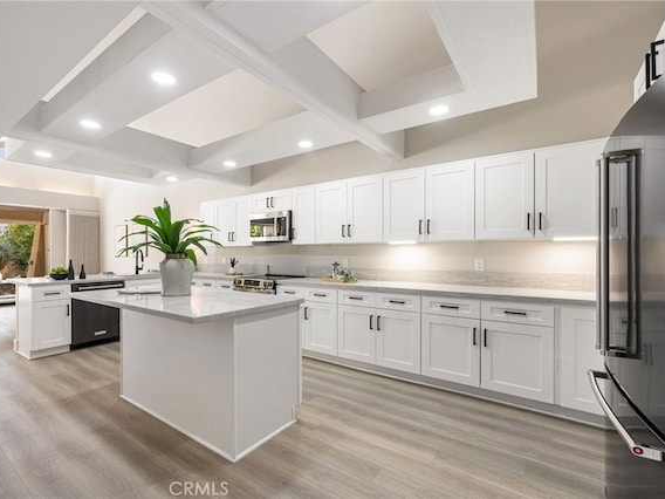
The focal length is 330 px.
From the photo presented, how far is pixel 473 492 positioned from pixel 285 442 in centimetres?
118

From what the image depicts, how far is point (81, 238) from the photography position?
330 inches

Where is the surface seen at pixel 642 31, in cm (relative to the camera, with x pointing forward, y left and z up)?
(282, -252, 178)

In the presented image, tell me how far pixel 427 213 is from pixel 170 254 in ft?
8.31

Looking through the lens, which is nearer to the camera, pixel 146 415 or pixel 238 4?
pixel 238 4

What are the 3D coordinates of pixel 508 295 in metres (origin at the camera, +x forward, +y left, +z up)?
(2.83, -1.46, -0.38)

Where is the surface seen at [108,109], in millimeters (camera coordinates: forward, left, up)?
(2718, 1879, 1172)

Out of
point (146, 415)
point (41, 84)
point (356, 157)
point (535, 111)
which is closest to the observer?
point (41, 84)

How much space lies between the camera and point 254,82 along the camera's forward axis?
337 cm

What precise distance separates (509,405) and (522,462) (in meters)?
0.83

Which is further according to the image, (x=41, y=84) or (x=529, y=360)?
(x=529, y=360)

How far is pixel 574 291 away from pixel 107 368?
490 cm

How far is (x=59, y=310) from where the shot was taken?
4.24m

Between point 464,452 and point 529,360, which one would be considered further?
point 529,360

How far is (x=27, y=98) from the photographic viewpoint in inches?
92.2

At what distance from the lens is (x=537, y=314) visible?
2.74 m

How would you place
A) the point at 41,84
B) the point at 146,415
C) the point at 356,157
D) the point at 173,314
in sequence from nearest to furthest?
1. the point at 173,314
2. the point at 41,84
3. the point at 146,415
4. the point at 356,157

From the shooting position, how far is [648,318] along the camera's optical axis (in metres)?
1.20

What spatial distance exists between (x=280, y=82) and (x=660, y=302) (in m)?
2.23

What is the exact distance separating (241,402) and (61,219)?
29.7ft

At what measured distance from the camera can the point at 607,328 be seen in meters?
1.53

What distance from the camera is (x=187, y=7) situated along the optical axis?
5.15ft

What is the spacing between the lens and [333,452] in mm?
2172
